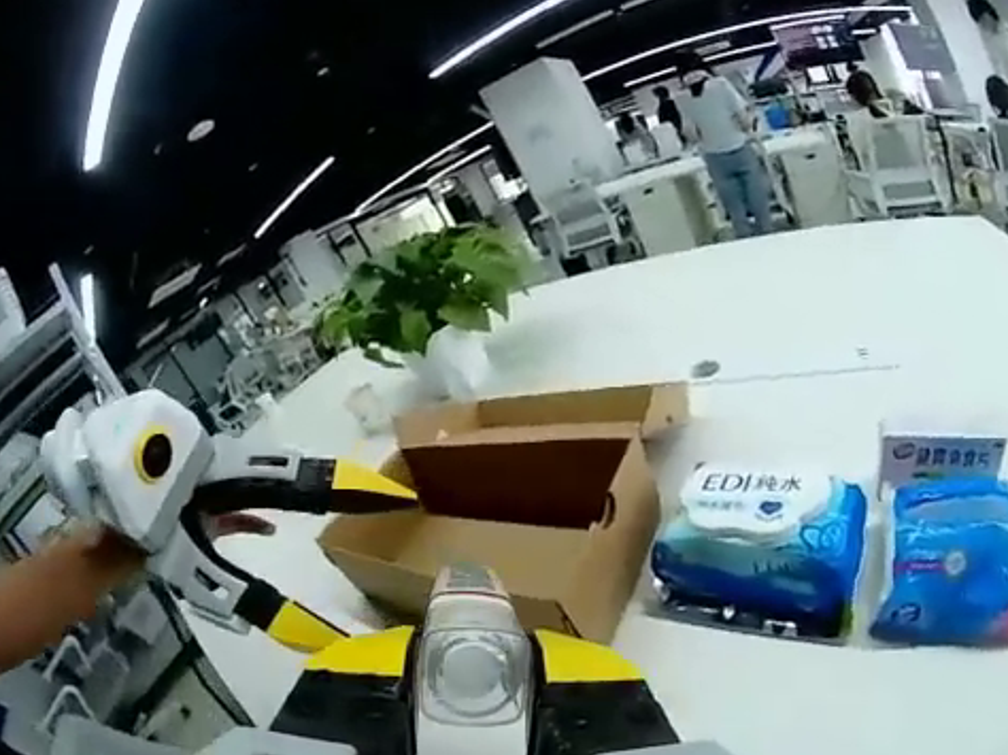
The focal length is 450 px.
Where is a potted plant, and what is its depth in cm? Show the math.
Position in the image: (417, 303)
Endpoints: (360, 264), (490, 319)
Size in the image = sqrt((490 - 360)^2 + (319 - 264)^2) = 141 px
Real size ≈ 23.7 cm
Distance = focal length * real size / size in the image = 450 * 23.7 / 141 = 75.6 cm
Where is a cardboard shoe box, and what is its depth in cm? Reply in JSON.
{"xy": [534, 488], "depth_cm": 42.7}
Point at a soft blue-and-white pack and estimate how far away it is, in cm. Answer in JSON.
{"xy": [762, 547], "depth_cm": 22.5}
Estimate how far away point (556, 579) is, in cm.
36.5
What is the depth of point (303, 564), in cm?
58.1
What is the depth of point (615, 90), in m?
4.621
